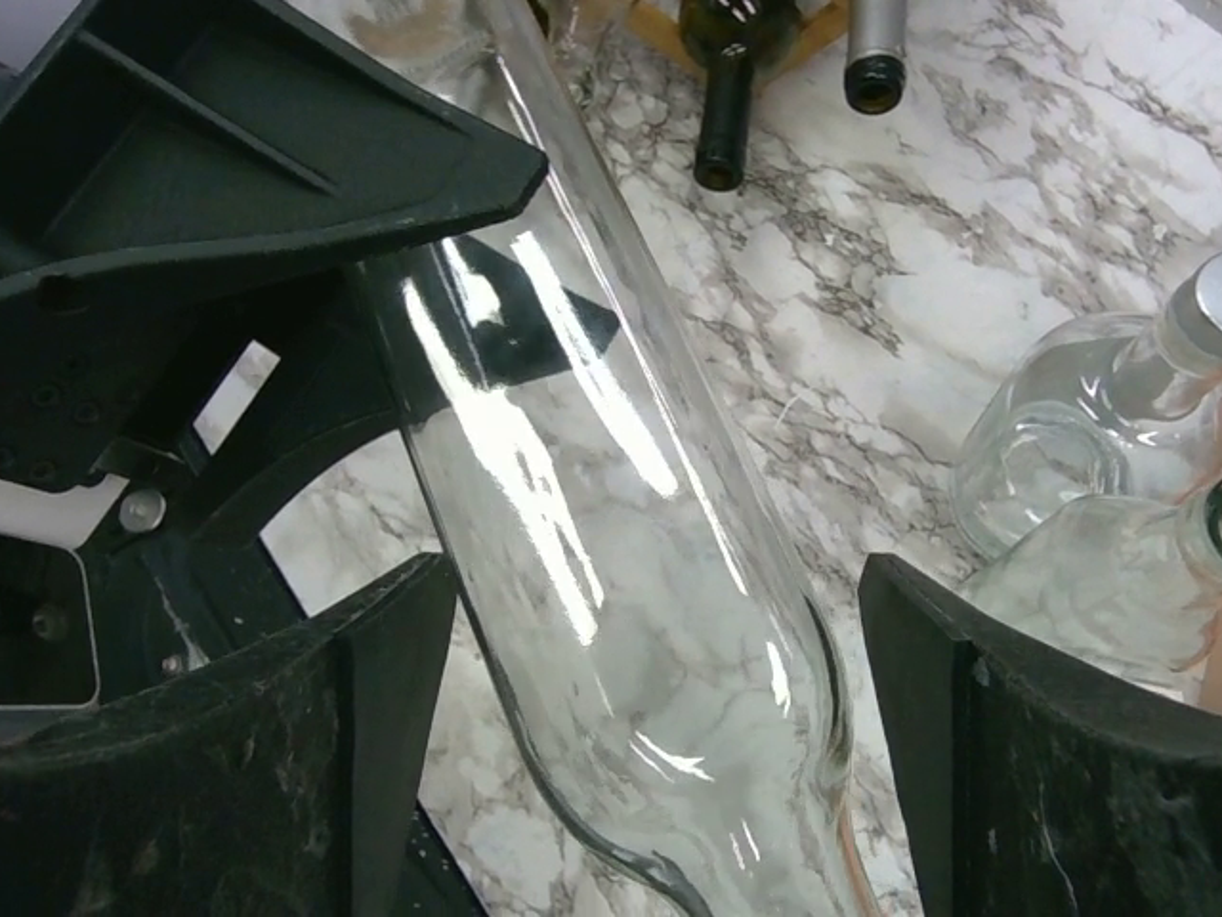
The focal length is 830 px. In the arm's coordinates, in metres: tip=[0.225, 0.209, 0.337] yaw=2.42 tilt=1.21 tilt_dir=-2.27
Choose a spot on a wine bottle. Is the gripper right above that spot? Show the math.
Wine bottle: at (873, 75)
Where the gripper would land: (661, 568)
Offset right in the picture ~ 0.078 m
Offset up in the picture ~ 0.261 m
Picture right, in the arm's axes = (cos(yaw), sin(yaw)) = (cos(2.42), sin(2.42)) = (-0.751, 0.661)
Picture up, in the arm's axes = (-sin(yaw), cos(yaw)) = (-0.661, -0.751)
Move = offset right * picture right + offset up * picture up = 0.078 * (-0.751, 0.661) + 0.261 * (-0.661, -0.751) = (-0.231, -0.144) m
Target = tip + move = (0.225, 0.209) + (-0.231, -0.144) = (-0.006, 0.065) m
Distance to move = sqrt((-0.231)**2 + (-0.144)**2) = 0.272 m
Lined up (within 0.02 m)? 0.272 >= 0.02, so no
